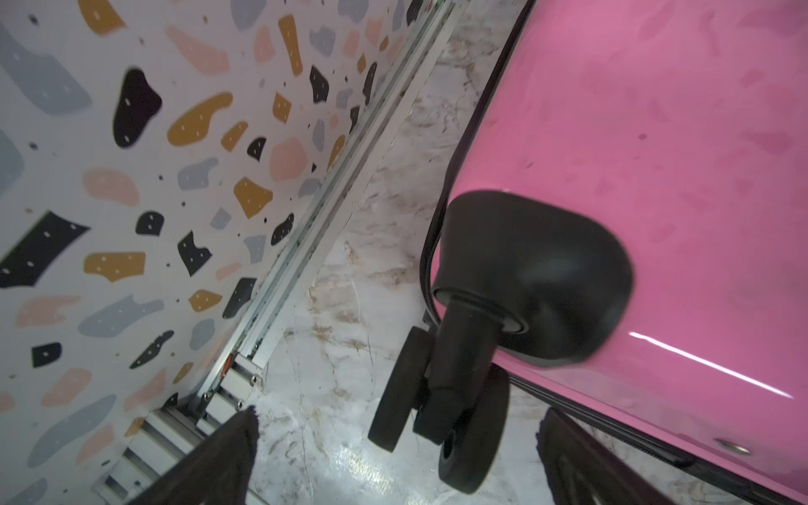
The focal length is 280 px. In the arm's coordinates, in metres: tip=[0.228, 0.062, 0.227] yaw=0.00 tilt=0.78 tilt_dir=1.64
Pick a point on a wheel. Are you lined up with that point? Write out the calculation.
Wheel: at (469, 447)
Where the gripper would land if lowered vertically: (404, 407)
Gap right in the image ≈ 0.025 m
Gap up in the image ≈ -0.013 m
Image right, in the arm's axes = (cos(yaw), sin(yaw)) = (cos(0.00), sin(0.00)) = (1.000, 0.000)
Image up, in the arm's axes = (-sin(yaw), cos(yaw)) = (0.000, 1.000)
Move = gap right · image right + gap up · image up = 0.025 · (1.000, 0.000) + (-0.013) · (0.000, 1.000) = (0.025, -0.013) m
New position = tip + move = (0.228, 0.062) + (0.025, -0.013) = (0.253, 0.049) m
Distance to move = √(0.025² + (-0.013)²) = 0.028 m
Lined up (within 0.02 m)? 0.028 ≥ 0.02, so no
